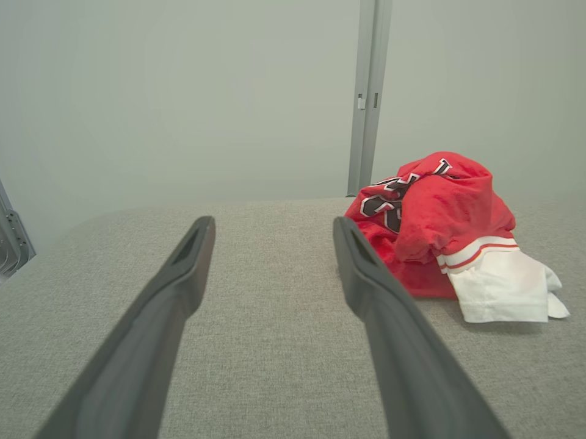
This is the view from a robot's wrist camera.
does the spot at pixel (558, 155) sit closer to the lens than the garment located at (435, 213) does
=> No.
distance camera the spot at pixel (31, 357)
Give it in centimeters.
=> Approximately 23.5 centimeters.
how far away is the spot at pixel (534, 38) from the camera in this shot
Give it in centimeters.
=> Approximately 71.0 centimeters.
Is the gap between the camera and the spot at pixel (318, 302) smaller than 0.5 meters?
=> Yes.
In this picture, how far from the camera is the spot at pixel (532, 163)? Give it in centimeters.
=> Approximately 86.2 centimeters.
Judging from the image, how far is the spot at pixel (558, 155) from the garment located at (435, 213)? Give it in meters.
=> Approximately 0.874 meters.
